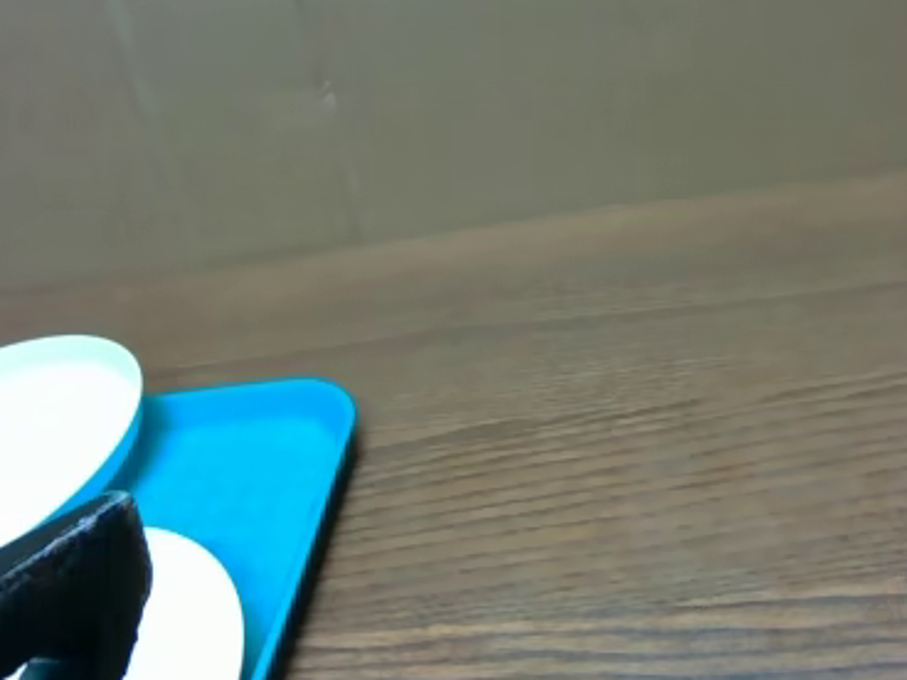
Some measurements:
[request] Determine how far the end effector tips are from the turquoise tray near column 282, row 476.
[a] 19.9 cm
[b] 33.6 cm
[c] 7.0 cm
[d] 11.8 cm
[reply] b
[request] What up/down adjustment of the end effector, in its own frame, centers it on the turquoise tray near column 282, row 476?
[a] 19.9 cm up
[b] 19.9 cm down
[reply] b
